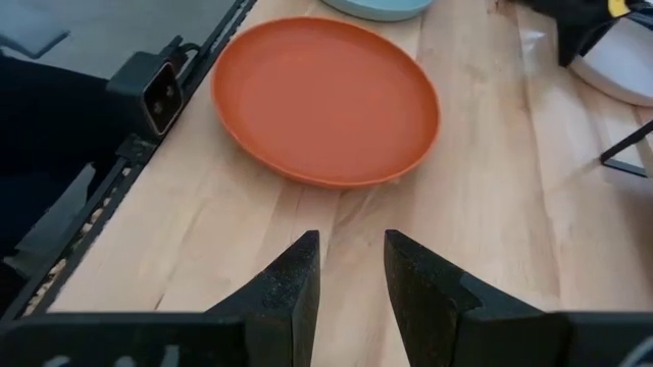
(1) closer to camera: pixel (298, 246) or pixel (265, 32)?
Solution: pixel (298, 246)
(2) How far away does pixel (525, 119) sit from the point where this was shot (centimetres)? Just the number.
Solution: 35.3
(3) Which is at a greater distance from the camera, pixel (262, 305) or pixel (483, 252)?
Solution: pixel (483, 252)
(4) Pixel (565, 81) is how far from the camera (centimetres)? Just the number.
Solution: 40.6
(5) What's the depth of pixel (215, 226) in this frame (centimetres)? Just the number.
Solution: 22.9
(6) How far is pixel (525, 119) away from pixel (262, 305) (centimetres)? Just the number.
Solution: 38.3
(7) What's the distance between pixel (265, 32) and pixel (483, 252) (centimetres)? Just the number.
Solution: 27.0
